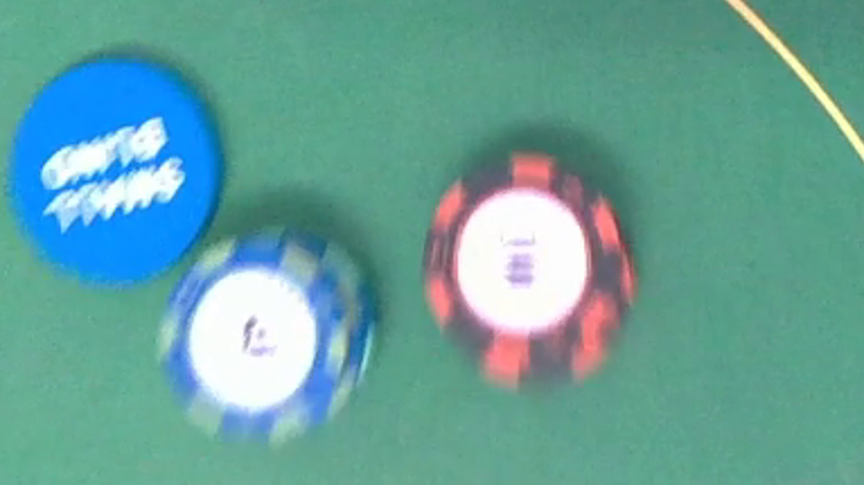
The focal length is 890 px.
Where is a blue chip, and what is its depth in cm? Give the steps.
Pixel: (113, 156)
Edges: (38, 247), (193, 92)
Size in the image = sqrt((193 - 38)^2 + (247 - 92)^2) = 219 px
True size ≈ 5.0 cm
Depth = focal length * true size / size in the image = 890 * 5.0 / 219 = 20.3 cm
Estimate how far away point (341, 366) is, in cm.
18.0
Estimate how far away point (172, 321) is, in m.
0.185
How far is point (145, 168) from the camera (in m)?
0.192
